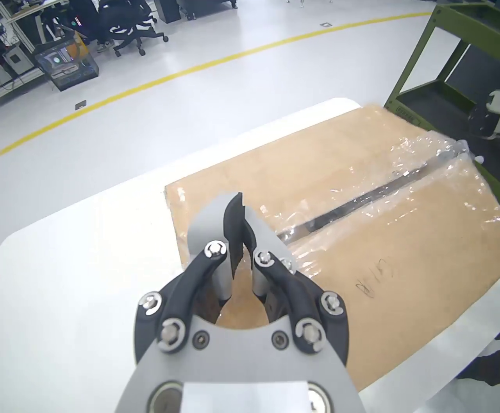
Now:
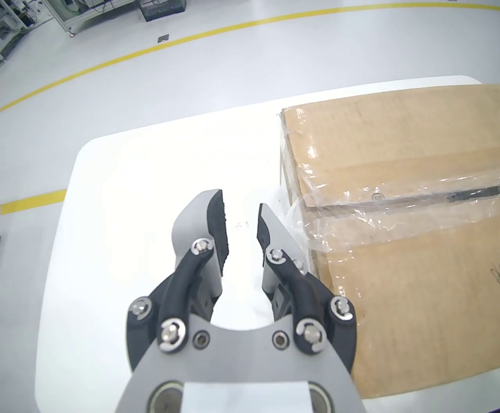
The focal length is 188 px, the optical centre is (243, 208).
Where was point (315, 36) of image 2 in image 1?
[224, 81]
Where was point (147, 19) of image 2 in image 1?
[60, 89]
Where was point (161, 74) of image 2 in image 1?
[84, 140]
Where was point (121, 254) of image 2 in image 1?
[60, 356]
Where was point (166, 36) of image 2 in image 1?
[83, 102]
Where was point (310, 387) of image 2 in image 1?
on the gripper
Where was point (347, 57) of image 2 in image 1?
[255, 94]
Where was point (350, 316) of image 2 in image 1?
on the gripper
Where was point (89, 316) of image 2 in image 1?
out of view
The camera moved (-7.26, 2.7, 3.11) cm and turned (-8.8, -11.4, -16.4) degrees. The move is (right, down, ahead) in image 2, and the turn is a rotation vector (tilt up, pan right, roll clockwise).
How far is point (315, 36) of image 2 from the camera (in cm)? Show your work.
Same point in image 1: (224, 81)
Lens distortion: too large to triangulate
Depth ≈ 143.3 cm
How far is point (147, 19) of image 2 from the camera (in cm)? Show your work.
Same point in image 1: (60, 89)
Lens distortion: too large to triangulate
Depth ≈ 193.5 cm
